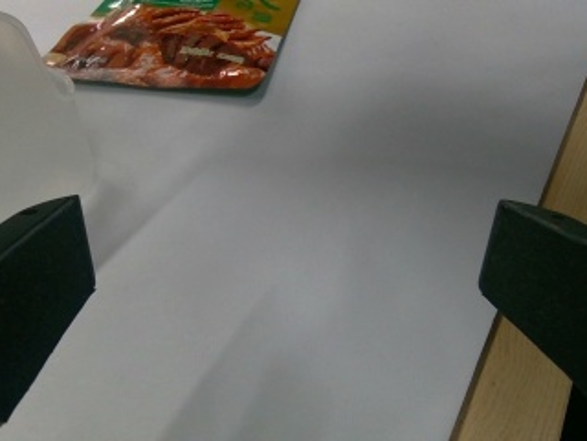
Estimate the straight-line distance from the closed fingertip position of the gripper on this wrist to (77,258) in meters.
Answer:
0.06

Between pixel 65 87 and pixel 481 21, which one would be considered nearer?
pixel 65 87

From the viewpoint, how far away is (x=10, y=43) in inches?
4.92

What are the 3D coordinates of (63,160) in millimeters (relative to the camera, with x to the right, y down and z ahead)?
(-101, -26, 166)

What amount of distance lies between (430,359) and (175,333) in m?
0.09

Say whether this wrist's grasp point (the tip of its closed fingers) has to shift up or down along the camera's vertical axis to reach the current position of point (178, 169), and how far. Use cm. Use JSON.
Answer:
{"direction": "up", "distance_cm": 2.8}

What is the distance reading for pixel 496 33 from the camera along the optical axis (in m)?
0.30

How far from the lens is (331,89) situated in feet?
0.83

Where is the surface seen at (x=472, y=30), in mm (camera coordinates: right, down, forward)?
(130, -139, 302)

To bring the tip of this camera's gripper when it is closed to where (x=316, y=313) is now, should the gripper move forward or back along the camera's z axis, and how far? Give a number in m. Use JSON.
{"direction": "forward", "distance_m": 0.043}

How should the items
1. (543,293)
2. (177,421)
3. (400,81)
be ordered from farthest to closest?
(400,81), (177,421), (543,293)

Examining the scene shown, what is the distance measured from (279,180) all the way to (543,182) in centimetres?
12.9

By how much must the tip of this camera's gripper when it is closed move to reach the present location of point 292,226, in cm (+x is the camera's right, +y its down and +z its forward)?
(-0.1, 0.1, 7.0)

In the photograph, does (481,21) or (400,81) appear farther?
(481,21)

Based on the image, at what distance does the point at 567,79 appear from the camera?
26.1cm

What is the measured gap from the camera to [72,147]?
0.550 ft

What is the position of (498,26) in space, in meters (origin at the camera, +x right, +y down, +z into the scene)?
(0.150, -0.142, 0.305)

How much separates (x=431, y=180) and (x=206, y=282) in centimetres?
12.1

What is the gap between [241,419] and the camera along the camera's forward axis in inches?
5.10

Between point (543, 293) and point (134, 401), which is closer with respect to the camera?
point (543, 293)

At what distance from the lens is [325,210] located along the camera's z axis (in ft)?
0.62

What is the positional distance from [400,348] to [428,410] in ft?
0.07

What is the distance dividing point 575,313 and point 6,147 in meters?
0.17

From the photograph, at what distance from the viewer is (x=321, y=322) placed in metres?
0.15

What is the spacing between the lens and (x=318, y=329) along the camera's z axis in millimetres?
151

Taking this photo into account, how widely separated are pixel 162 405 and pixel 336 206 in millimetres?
112

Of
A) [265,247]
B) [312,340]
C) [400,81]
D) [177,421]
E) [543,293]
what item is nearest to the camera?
[543,293]
